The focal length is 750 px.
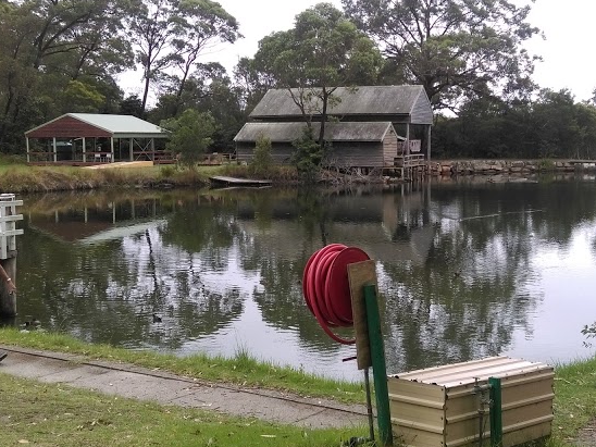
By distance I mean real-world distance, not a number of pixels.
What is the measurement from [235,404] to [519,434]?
305cm

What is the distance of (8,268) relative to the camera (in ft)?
54.6

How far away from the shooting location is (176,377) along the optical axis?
27.1ft

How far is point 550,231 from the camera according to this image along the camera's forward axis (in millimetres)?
26685

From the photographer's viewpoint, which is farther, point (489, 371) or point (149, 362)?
point (149, 362)

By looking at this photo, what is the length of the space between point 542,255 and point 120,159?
36.4 m

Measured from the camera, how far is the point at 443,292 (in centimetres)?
1695

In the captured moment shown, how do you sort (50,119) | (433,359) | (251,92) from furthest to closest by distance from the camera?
(251,92), (50,119), (433,359)

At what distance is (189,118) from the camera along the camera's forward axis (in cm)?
4834

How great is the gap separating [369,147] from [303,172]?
5211mm

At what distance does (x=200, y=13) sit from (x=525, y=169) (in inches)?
1181

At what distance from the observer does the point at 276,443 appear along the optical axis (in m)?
5.53

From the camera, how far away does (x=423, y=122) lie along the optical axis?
2164 inches

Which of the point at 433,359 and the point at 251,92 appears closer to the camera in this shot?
the point at 433,359

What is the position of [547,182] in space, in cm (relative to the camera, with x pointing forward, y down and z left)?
(5173, -292, -1768)

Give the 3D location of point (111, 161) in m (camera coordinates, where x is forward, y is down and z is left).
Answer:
(50.02, -4.06, 12.04)

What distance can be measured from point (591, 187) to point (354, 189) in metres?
15.3

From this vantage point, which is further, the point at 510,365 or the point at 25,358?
the point at 25,358

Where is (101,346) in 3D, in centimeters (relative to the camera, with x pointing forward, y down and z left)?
(1073, 169, 269)

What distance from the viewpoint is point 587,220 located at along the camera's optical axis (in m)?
29.8

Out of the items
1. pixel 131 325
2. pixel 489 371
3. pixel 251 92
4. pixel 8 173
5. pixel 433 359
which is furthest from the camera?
pixel 251 92

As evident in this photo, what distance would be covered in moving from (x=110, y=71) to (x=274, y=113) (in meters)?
14.2

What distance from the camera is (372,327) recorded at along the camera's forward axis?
4.92 metres
